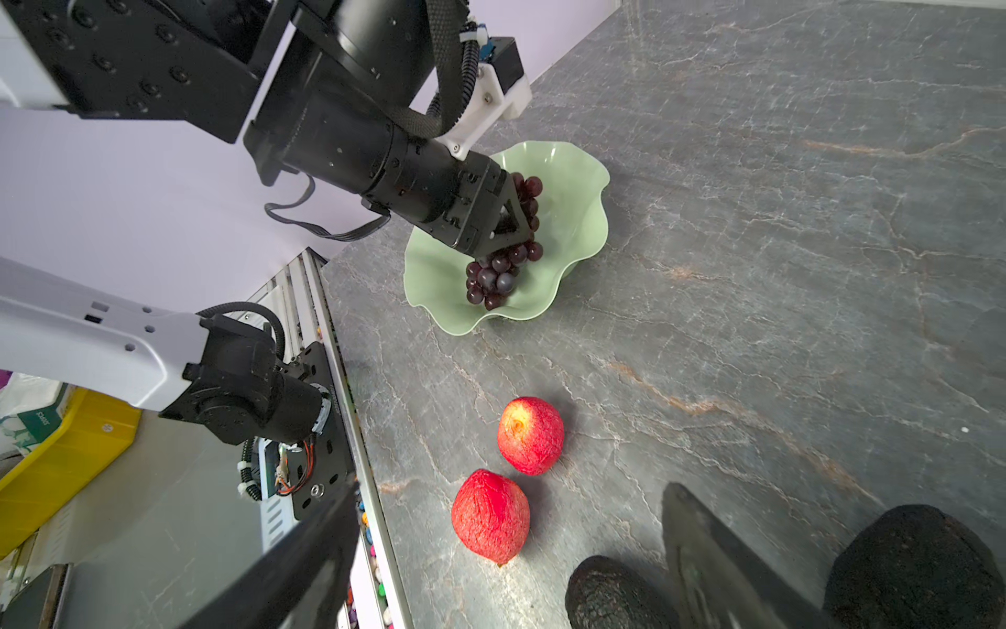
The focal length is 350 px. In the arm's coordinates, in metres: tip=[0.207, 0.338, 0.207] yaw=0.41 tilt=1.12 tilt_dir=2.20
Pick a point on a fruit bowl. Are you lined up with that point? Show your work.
Fruit bowl: pixel (438, 282)
Where the gripper would land if lowered vertically: (619, 538)
Offset right in the picture ≈ -0.153 m
Offset up in the picture ≈ 0.232 m
Picture right, in the arm's axes = (cos(yaw), sin(yaw)) = (cos(0.41), sin(0.41)) = (0.917, 0.399)
Picture up, in the arm's axes = (-sin(yaw), cos(yaw)) = (-0.399, 0.917)
Move = offset right * picture right + offset up * picture up = -0.153 * (0.917, 0.399) + 0.232 * (-0.399, 0.917) = (-0.233, 0.152) m
New position = tip + move = (0.207, 0.338) + (-0.233, 0.152) = (-0.026, 0.490) m
Distance to move = sqrt((-0.233)^2 + 0.152^2) = 0.278 m
Lined up (within 0.02 m)? 0.278 >= 0.02, so no
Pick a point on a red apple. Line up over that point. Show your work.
Red apple: pixel (528, 437)
Where the gripper would land if lowered vertically: (619, 538)
Offset right in the picture ≈ -0.047 m
Offset up in the picture ≈ 0.057 m
Picture right, in the arm's axes = (cos(yaw), sin(yaw)) = (cos(0.41), sin(0.41)) = (0.917, 0.399)
Picture up, in the arm's axes = (-sin(yaw), cos(yaw)) = (-0.399, 0.917)
Move = offset right * picture right + offset up * picture up = -0.047 * (0.917, 0.399) + 0.057 * (-0.399, 0.917) = (-0.066, 0.034) m
New position = tip + move = (0.207, 0.338) + (-0.066, 0.034) = (0.141, 0.372) m
Distance to move = sqrt((-0.066)^2 + 0.034^2) = 0.074 m
Lined up before moving (within 0.02 m)? 0.074 >= 0.02, so no
